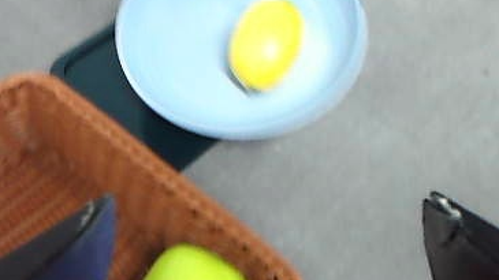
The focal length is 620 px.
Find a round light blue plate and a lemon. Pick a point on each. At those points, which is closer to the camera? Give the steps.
Round light blue plate: at (181, 10), depth ≈ 60.0 cm
Lemon: at (268, 33), depth ≈ 53.2 cm
Depths: 53.2 < 60.0
Closer to the camera: lemon
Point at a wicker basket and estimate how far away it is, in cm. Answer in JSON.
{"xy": [12, 163], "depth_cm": 49.9}
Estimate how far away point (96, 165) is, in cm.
47.1
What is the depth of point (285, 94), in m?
0.53
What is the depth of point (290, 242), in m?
0.47
